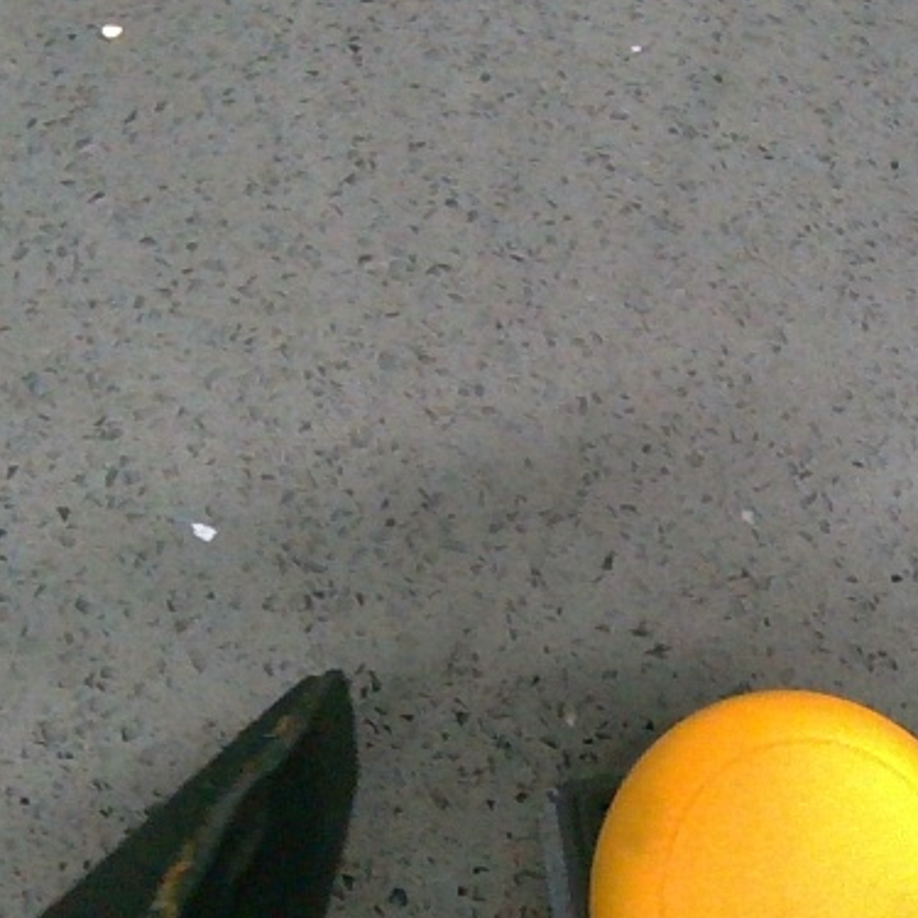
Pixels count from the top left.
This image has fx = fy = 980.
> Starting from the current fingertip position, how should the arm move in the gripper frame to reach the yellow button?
Right by 1.1cm, down by 0.5cm and back by 2.2cm
